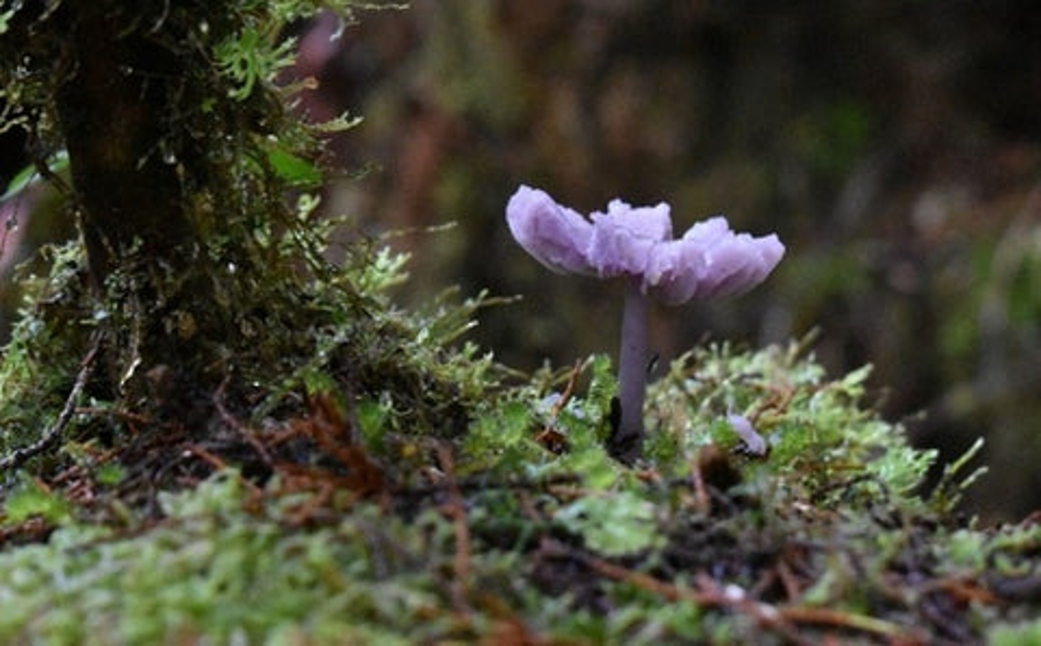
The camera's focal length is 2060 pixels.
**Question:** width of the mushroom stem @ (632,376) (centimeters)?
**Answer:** 0.4 centimeters

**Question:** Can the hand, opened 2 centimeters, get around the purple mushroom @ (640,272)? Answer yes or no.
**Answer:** no

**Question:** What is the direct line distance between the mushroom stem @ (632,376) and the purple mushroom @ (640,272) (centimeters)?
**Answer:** 2.0 centimeters

